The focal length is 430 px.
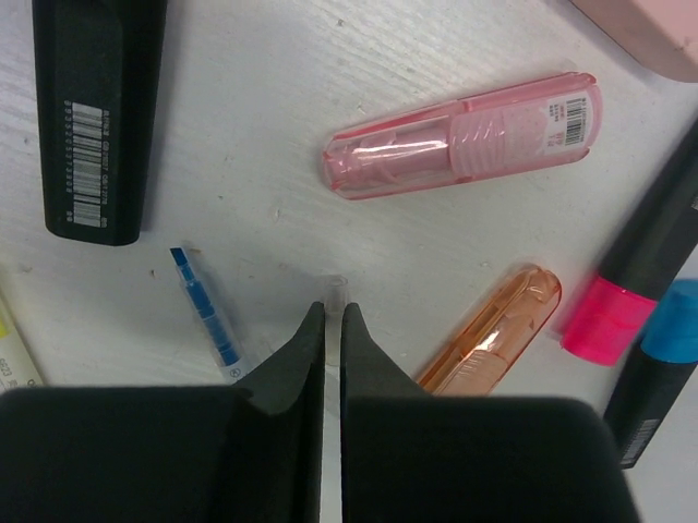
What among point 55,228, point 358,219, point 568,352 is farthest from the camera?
point 568,352

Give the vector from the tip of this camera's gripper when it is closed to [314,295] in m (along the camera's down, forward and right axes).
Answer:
(-0.013, 0.003, -0.006)

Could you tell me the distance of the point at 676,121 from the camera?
5.77 inches

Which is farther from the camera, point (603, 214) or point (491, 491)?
point (603, 214)

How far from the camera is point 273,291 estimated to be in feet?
0.482

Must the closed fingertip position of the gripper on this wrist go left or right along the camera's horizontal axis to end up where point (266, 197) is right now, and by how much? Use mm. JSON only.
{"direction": "left", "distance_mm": 20}

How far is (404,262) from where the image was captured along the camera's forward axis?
151mm

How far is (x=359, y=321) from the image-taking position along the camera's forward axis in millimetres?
129

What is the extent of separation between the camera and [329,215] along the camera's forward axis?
5.46 inches

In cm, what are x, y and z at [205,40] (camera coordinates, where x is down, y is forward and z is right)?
(-5.9, 11.2, -4.0)

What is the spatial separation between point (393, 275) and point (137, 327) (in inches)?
3.53

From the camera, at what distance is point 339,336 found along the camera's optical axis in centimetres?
11.4

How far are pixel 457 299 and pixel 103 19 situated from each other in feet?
0.445

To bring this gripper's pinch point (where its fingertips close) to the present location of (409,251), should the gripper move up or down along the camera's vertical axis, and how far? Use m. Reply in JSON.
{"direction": "up", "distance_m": 0.029}

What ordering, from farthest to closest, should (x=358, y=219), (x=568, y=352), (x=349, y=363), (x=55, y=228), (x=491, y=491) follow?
1. (x=568, y=352)
2. (x=358, y=219)
3. (x=55, y=228)
4. (x=349, y=363)
5. (x=491, y=491)

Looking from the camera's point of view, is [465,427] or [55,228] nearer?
[465,427]

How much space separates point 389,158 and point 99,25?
76 mm

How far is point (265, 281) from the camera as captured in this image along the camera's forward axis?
5.71 inches

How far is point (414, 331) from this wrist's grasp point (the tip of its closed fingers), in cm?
3.6

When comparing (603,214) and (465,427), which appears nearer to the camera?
(465,427)

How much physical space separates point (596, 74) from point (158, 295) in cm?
15.9

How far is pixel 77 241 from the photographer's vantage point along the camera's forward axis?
0.419 ft

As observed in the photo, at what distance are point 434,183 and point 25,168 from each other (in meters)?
0.116

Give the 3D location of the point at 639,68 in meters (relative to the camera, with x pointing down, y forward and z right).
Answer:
(-0.064, 0.136, 0.092)

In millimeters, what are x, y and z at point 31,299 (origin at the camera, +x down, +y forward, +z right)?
(11, 133, -102)

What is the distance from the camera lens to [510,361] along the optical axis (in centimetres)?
16.5
